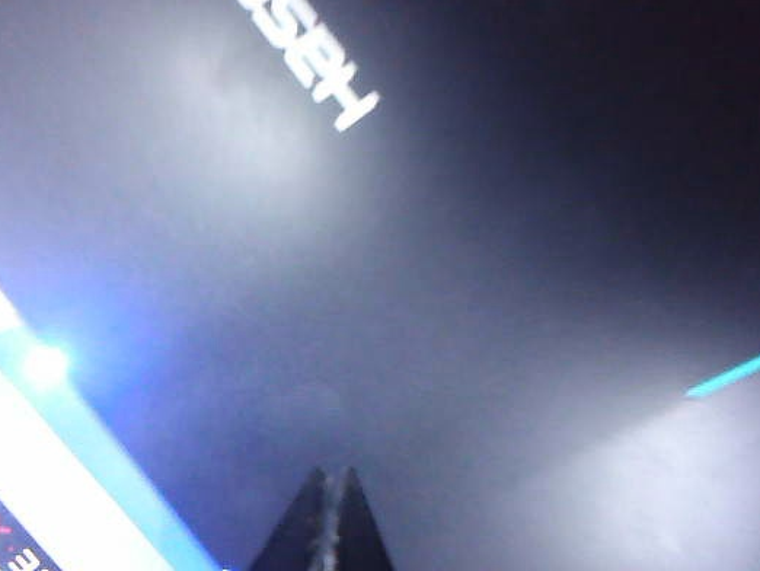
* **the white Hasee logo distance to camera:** 20cm
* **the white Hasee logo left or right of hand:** left
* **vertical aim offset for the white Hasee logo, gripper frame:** 3cm up
